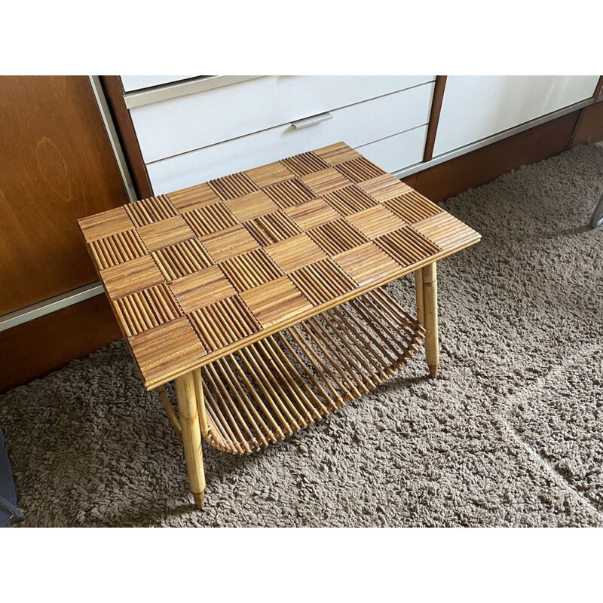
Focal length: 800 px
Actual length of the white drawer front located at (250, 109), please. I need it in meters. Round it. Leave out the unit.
0.7
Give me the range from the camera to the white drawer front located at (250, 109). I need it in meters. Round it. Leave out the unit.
2.0
